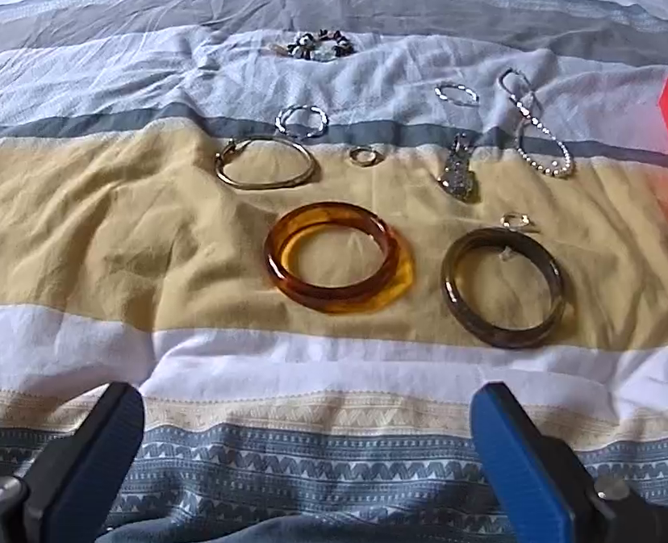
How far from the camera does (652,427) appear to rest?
20.7 centimetres

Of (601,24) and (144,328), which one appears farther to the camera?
(601,24)

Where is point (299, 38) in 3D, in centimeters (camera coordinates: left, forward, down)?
(3.4, 47.6, -24.2)

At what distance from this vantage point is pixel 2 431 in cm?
20.3

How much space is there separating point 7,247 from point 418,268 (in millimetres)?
265

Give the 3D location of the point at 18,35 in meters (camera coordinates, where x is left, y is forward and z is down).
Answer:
(0.433, 0.527, -0.324)

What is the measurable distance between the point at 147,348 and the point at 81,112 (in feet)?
0.847

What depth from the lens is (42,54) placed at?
18.73 inches

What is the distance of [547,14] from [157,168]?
0.565 m

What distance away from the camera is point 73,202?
308 millimetres

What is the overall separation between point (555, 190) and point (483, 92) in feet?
0.453

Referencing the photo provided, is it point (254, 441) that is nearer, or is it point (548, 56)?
point (254, 441)

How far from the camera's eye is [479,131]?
0.375m

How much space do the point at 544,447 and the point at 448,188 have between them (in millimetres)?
261

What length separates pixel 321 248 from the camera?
28.6 centimetres

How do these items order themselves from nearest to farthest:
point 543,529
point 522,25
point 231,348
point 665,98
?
point 543,529, point 231,348, point 665,98, point 522,25

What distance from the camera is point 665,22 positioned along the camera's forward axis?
635 millimetres

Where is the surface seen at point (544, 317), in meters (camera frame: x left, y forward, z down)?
(-0.119, 0.261, 0.026)

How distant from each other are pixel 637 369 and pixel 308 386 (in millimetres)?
187

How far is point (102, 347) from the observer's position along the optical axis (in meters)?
0.241

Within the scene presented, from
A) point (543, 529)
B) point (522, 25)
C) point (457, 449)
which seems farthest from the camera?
point (522, 25)

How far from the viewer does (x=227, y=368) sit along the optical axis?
0.768 feet

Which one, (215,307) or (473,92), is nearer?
(215,307)
